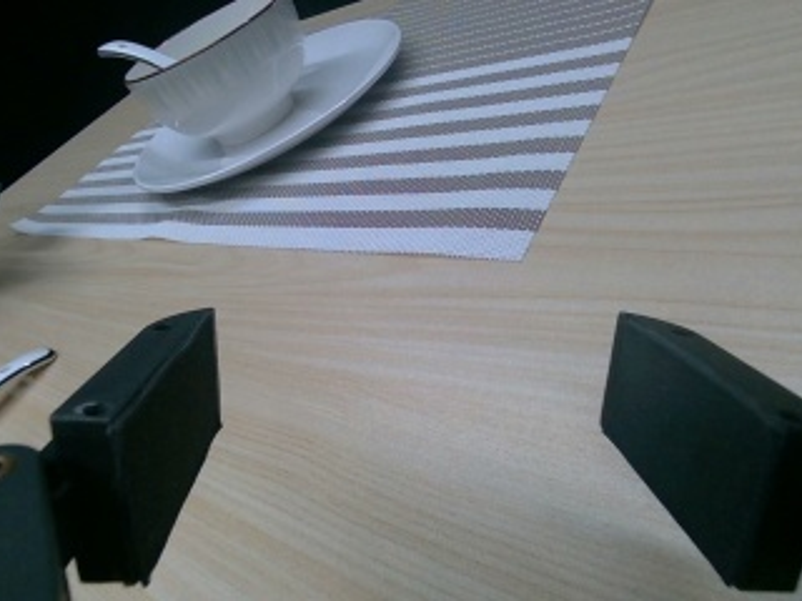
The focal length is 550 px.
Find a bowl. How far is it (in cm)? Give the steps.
Position in the image: (216, 96)
Edges: (158, 119), (301, 35)
Apparent span = √((301 − 158)² + (119 − 35)²) = 166 px
Actual span ≈ 9.8 cm
Depth = focal length × actual span / apparent span = 550 × 9.8 / 166 = 32.5 cm
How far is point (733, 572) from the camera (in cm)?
6.5
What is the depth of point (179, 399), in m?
0.080
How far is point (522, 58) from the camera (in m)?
0.282
